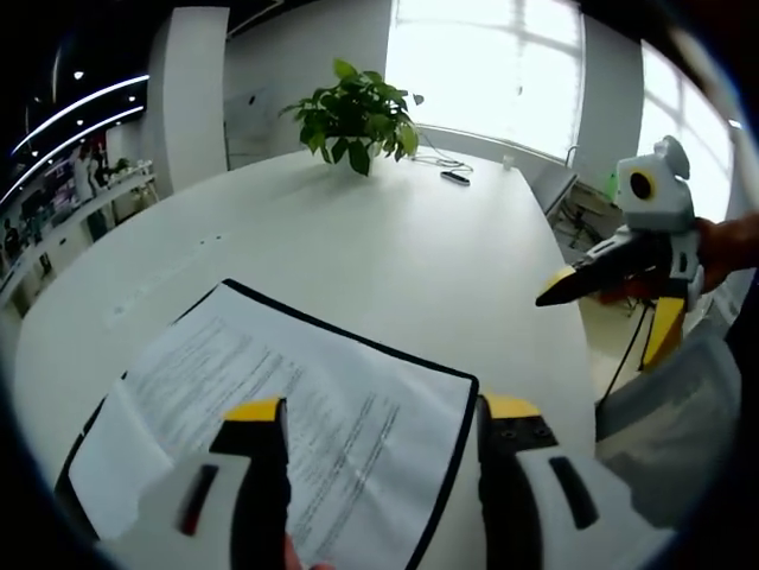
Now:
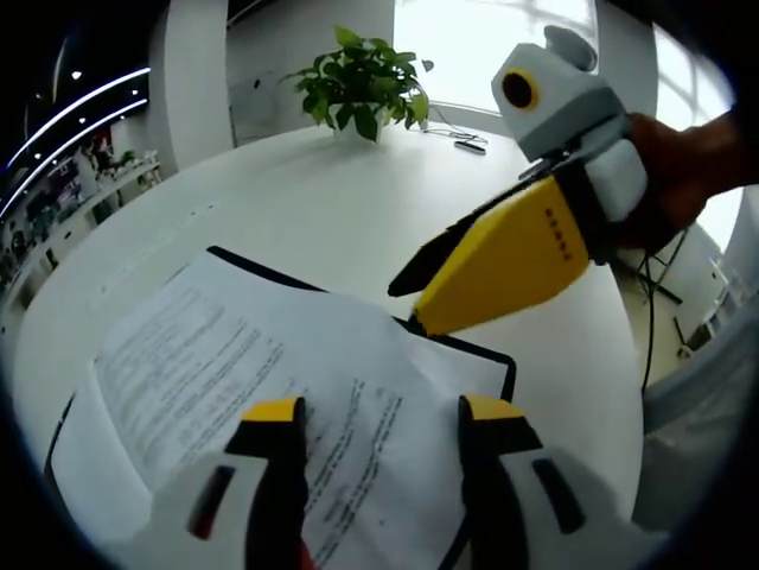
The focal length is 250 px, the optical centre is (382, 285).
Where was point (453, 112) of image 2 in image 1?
[440, 135]
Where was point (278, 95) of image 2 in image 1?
[271, 113]
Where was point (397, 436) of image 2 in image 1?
[391, 429]
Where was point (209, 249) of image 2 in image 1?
[224, 282]
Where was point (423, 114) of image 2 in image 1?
[412, 146]
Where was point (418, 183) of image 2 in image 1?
[405, 221]
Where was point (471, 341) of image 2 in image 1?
[441, 363]
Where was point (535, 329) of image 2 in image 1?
[498, 352]
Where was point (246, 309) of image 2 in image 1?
[269, 338]
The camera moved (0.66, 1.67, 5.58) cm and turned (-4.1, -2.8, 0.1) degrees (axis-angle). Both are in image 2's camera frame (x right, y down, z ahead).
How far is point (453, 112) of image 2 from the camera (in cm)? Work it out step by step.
Same point in image 1: (440, 135)
Lens distortion: too large to triangulate
Depth ≈ 168.5 cm
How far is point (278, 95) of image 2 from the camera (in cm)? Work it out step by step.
Same point in image 1: (271, 113)
Lens distortion: too large to triangulate
Depth ≈ 204.5 cm
